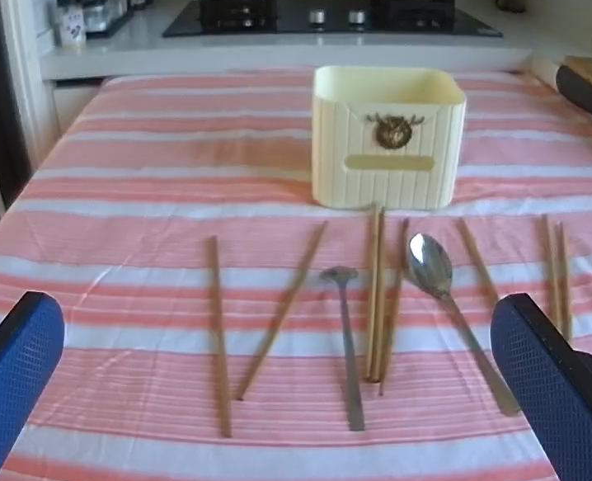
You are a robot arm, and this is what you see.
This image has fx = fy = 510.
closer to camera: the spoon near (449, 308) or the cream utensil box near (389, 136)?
The spoon
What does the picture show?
A cream container stands on a table with a striped pink and white cloth, with chopsticks and metal utensils laid out in front of it and blue gripper fingers at the edges.
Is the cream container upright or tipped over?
Upright
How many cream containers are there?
One
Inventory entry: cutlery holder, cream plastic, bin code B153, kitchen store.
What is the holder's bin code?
B153
